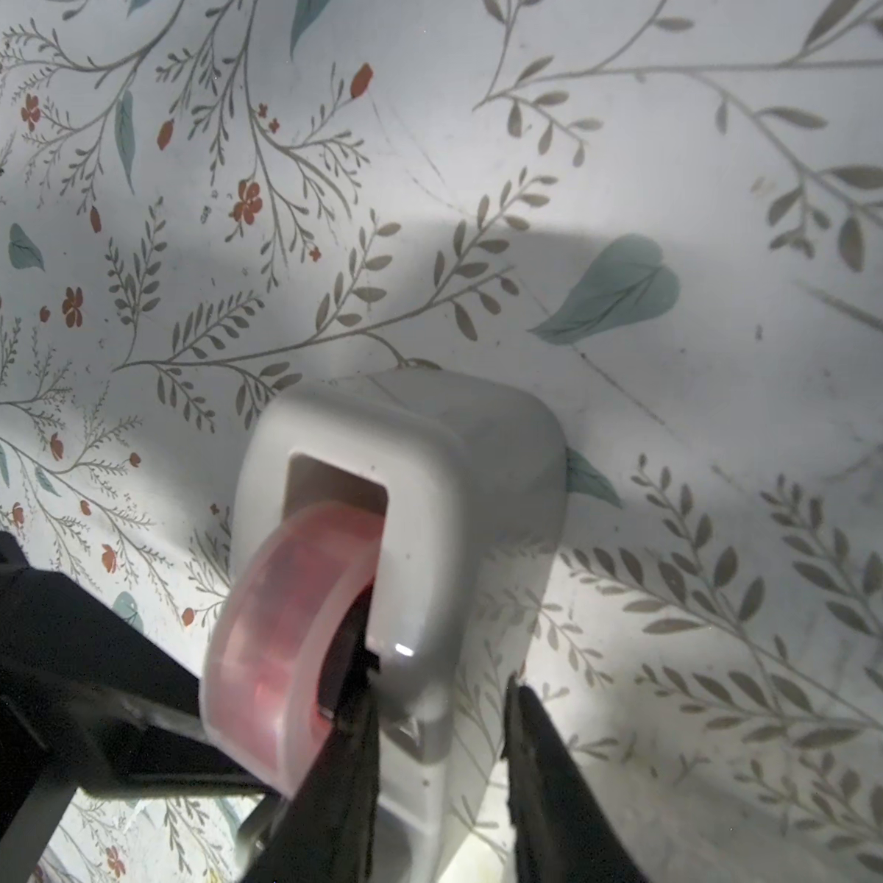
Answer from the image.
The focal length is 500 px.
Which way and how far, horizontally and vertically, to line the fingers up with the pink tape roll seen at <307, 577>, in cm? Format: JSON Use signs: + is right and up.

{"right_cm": -2.5, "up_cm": 2.9}

